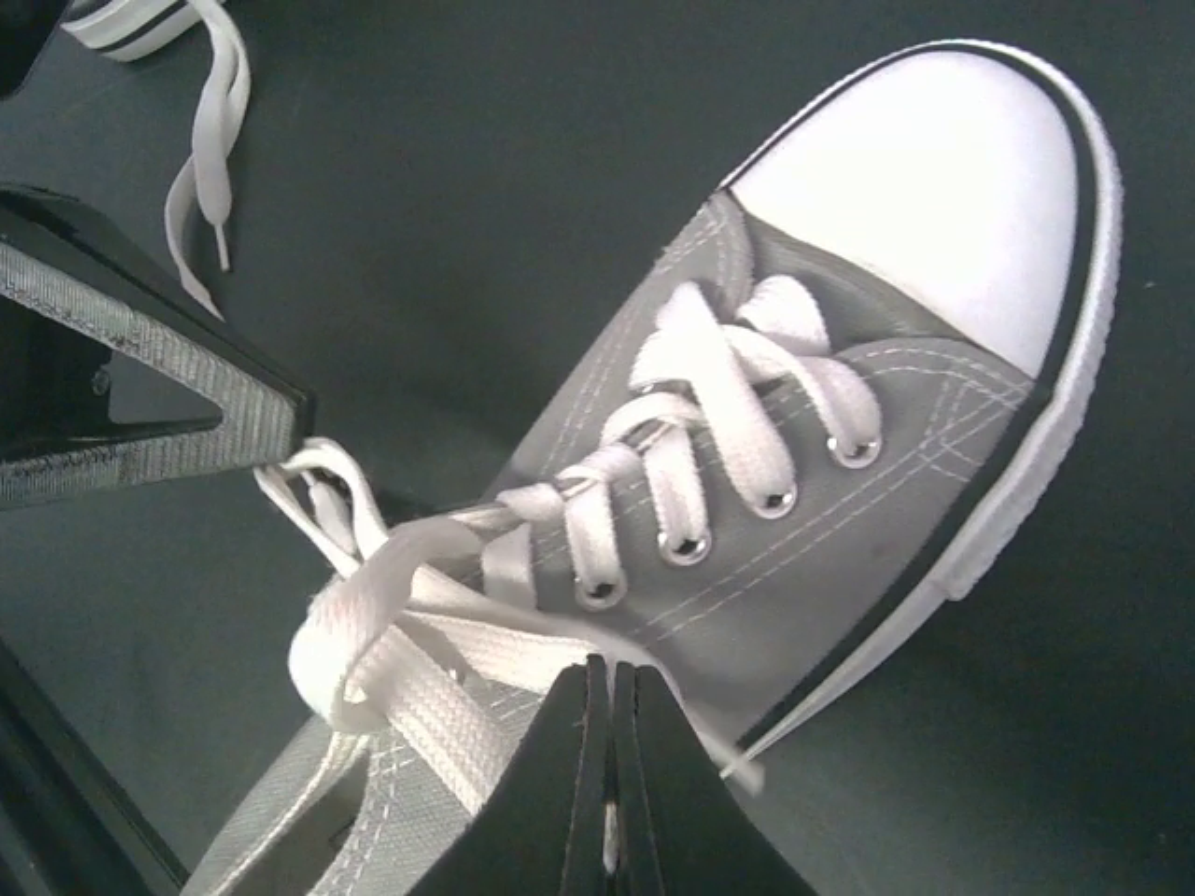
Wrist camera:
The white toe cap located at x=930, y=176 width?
2.1 inches
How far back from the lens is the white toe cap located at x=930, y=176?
5.1 inches
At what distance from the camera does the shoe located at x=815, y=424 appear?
4.8 inches
